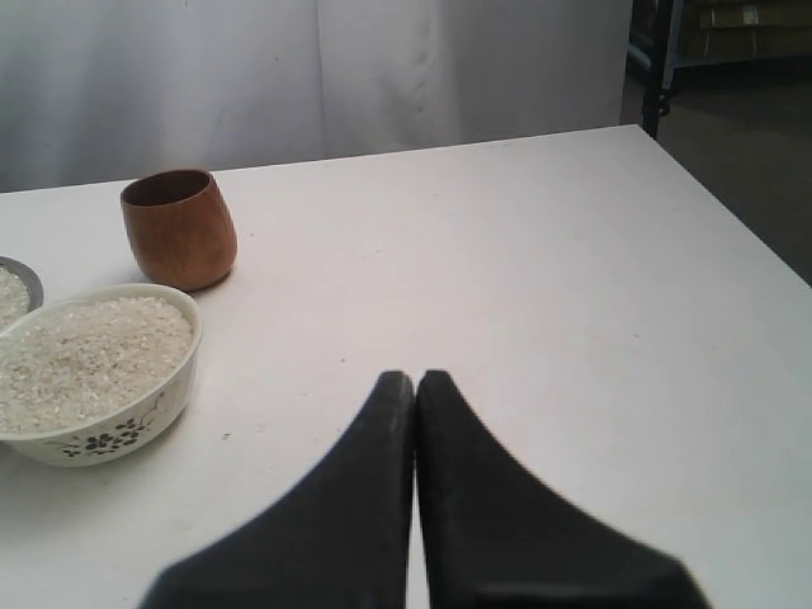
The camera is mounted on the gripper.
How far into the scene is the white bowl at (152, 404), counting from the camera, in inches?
12.3
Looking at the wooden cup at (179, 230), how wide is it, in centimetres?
7.1
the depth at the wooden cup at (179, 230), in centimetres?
43.2
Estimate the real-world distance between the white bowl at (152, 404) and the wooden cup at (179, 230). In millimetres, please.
156
